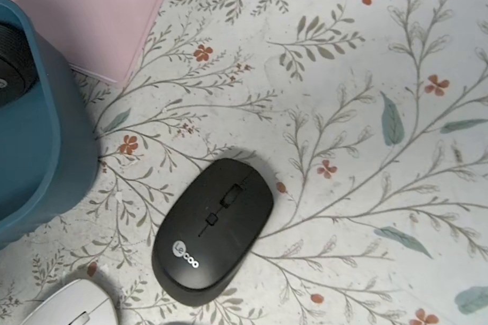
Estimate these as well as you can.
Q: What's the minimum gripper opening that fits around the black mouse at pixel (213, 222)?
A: Somewhere near 5.7 cm.
